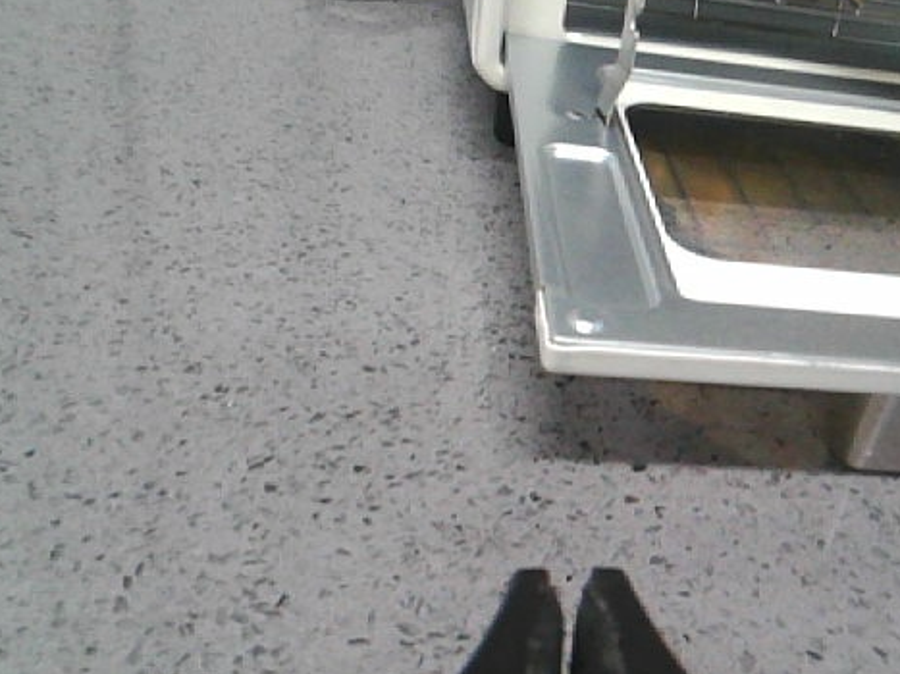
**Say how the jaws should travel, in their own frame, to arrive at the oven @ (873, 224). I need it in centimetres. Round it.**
right by 10 cm; up by 1 cm; forward by 21 cm

